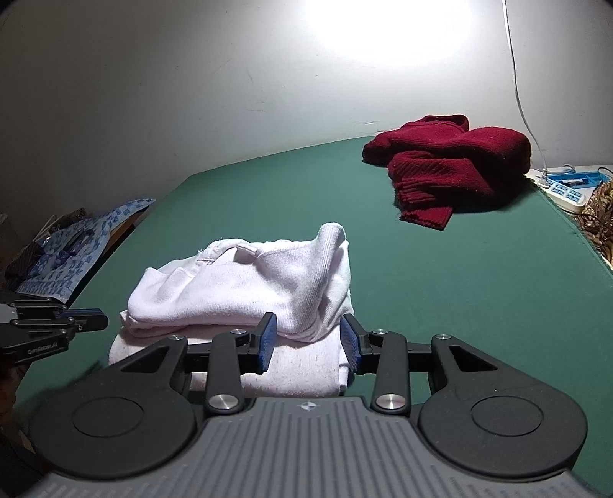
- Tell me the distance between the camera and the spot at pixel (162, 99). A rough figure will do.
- 66 cm.
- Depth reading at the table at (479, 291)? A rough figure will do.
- 23 cm.
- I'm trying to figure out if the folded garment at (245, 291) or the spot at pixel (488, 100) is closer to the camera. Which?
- The folded garment at (245, 291).
